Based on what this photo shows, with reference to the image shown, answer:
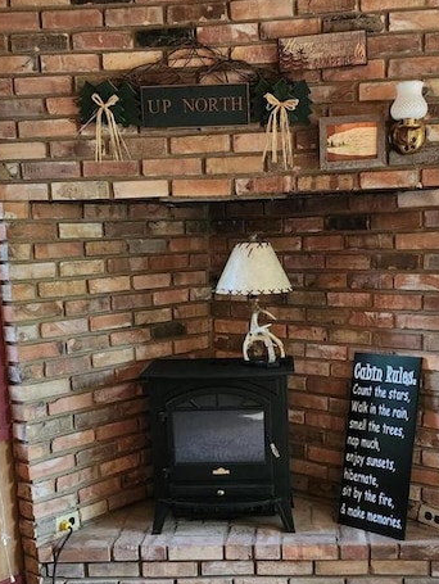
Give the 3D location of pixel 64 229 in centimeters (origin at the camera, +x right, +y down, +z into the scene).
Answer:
(-64, -25, 296)

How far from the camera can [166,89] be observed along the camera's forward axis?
107 inches

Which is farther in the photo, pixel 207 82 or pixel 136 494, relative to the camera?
pixel 136 494

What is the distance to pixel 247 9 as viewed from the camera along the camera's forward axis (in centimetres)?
270

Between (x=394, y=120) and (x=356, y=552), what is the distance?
5.41ft

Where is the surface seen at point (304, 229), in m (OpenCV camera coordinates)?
(0.39, -0.28, 3.21)

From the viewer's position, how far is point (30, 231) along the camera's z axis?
2854 mm

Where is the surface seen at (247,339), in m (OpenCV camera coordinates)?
(0.12, 0.20, 2.95)

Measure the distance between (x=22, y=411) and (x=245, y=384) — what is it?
91 cm

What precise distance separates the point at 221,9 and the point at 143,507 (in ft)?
6.90

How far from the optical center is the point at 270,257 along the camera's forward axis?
286 centimetres

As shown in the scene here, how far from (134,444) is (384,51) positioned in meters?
1.96

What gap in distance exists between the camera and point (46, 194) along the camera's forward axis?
2796mm

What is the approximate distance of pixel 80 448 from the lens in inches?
118

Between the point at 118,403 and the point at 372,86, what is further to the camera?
the point at 118,403

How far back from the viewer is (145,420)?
10.8 feet

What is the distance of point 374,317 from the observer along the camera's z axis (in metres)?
2.99

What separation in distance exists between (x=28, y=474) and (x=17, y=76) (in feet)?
5.07

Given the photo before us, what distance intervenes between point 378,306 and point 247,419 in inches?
28.9

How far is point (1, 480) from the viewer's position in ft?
9.30
